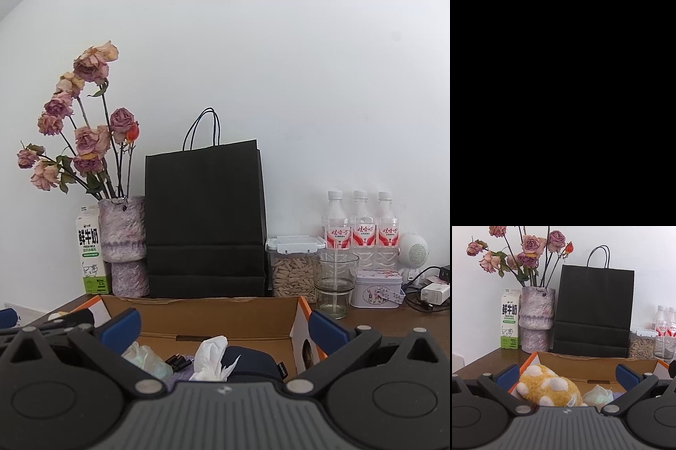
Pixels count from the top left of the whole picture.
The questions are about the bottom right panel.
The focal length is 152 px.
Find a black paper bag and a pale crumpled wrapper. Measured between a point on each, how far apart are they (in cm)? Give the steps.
Black paper bag: pixel (593, 312), depth ≈ 48.9 cm
Pale crumpled wrapper: pixel (598, 396), depth ≈ 20.8 cm
Difference across the image ≈ 15.9 cm
Depth difference = 48.9 - 20.8 = 28.1 cm
Straight-line distance = √(difference across the image² + depth difference²) = √(15.9² + 28.1²) = 32.3 cm
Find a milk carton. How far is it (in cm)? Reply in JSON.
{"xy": [509, 320], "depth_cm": 54.5}
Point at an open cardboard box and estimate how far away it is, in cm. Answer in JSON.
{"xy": [589, 364], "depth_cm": 35.6}
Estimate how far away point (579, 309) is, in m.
0.49
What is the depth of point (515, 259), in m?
0.48
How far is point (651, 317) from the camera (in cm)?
56.4
